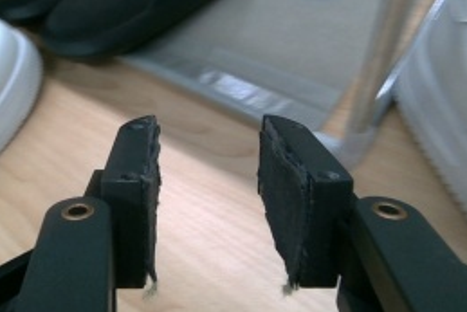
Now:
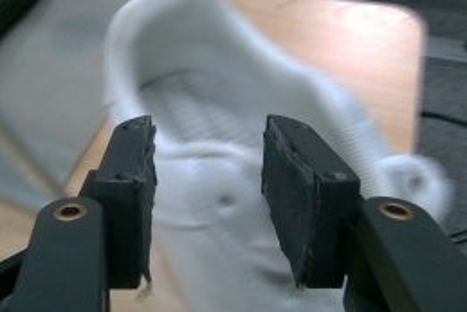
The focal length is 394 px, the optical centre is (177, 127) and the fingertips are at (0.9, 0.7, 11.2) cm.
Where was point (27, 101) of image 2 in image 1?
[275, 40]
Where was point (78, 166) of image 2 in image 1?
[339, 105]
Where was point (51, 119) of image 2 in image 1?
[303, 58]
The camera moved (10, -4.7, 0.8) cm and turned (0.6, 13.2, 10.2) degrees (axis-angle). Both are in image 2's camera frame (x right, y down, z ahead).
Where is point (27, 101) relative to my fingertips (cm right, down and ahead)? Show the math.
Match in image 1: (275, 40)
Lens distortion: small
Without the rotation = (275, 40) rotated by (-0.6, -13.2, -10.2) degrees = (167, 39)
Parallax in x = 167 − 27 = 140 px
Pixels from centre = 167 − 177 = -10 px
Depth = (focal length × move right − pixels from centre × move ahead) / parallax = (394 × 10 − (-10) × 0.8) / 140 = (3940 − (-8)) / 140 = 3948 / 140 = 28.2 cm
Right of the camera = (x − centre x) × depth / focal length = (27 − 177) × 28.2 / 394 = -10.7 cm
Down from the camera = (y − centre y) × depth / focal length = (101 − 127) × 28.2 / 394 = -1.9 cm
Offset = (right, down, depth) − fingertips = (-10.7, -1.9, 28.2) − (0.9, 0.7, 11.2) = (-11.6, -2.6, 17.0) cm
Is that point where the fingertips would close? no
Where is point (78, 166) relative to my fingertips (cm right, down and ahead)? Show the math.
Match in image 1: (339, 105)
Lens distortion: small
Without the rotation = (339, 105) rotated by (-0.6, -13.2, -10.2) degrees = (235, 92)
Parallax in x = 235 − 78 = 157 px
Pixels from centre = 235 − 177 = 58 px
Depth = (focal length × move right − pixels from centre × move ahead) / parallax = (394 × 10 − 58 × 0.8) / 157 = (3940 − 46.4) / 157 = 3893.6 / 157 = 24.8 cm
Right of the camera = (x − centre x) × depth / focal length = (78 − 177) × 24.8 / 394 = -6.2 cm
Down from the camera = (y − centre y) × depth / focal length = (166 − 127) × 24.8 / 394 = 2.5 cm
Offset = (right, down, depth) − fingertips = (-6.2, 2.5, 24.8) − (0.9, 0.7, 11.2) = (-7.1, 1.8, 13.6) cm
Is that point where the fingertips would close? no
